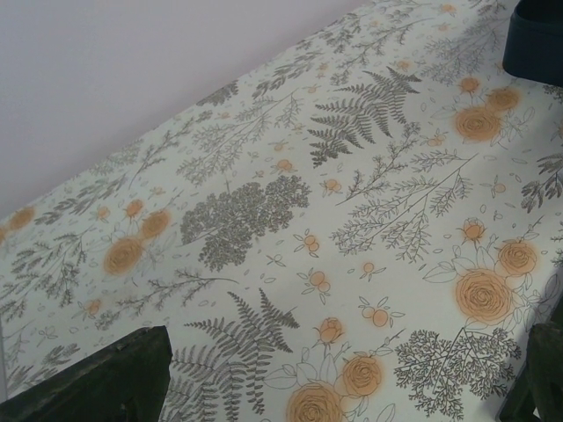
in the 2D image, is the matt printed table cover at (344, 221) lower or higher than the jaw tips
Higher.

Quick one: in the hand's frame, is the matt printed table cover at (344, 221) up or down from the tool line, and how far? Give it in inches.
3.2 inches down.

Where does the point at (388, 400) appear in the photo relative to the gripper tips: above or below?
Below.

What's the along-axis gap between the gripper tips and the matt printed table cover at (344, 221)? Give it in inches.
9.0 inches.

